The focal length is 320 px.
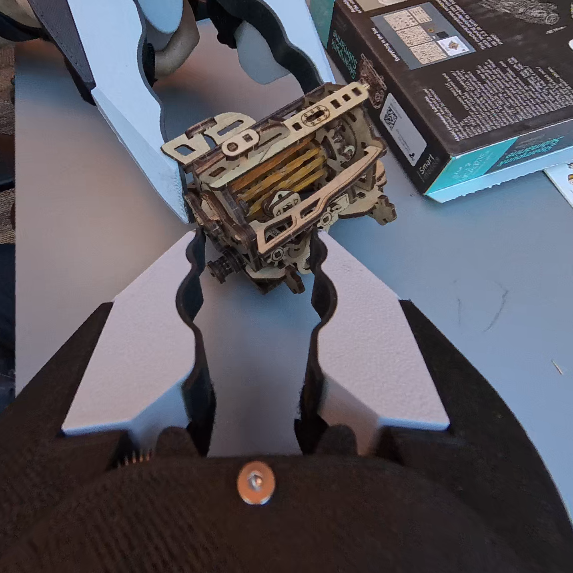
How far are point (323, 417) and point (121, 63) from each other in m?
0.15

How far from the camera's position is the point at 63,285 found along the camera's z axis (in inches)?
6.93

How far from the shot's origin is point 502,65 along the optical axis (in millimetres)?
194

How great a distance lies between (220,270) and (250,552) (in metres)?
0.12

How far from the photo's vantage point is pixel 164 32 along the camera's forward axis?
15.3cm

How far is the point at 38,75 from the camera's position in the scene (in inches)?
8.70

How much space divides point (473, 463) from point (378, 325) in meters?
0.03

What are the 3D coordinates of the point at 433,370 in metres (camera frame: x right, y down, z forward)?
(0.032, 0.018, 0.077)

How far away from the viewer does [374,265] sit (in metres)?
0.19

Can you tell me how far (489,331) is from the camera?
0.613ft

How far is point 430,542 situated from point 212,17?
0.22 metres

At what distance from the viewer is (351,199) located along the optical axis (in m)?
0.16

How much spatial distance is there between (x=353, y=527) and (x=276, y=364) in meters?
0.12

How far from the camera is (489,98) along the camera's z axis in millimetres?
186

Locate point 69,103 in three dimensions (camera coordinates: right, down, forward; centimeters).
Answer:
(-16.2, -13.6, 21.5)

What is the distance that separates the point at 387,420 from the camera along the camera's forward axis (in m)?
0.07

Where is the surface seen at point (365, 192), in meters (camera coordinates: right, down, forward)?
(0.038, -0.047, 0.158)

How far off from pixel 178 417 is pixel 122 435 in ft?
0.04
